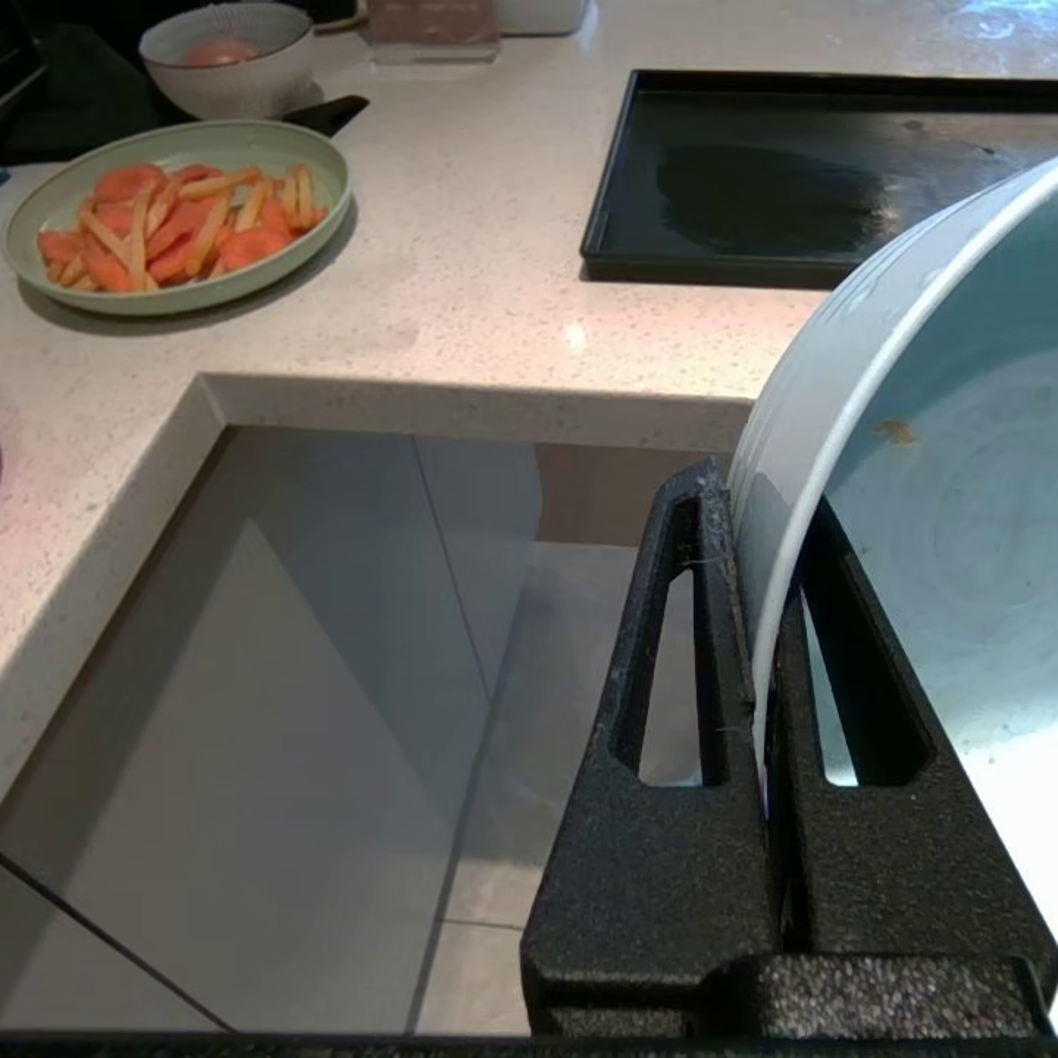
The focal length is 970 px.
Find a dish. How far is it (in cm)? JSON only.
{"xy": [225, 144], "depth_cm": 61.9}
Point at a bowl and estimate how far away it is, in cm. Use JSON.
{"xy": [259, 85], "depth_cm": 62.5}
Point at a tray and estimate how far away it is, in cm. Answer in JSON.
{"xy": [775, 171], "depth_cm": 61.8}
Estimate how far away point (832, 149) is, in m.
0.639
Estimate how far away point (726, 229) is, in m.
0.573
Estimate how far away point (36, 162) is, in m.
0.645
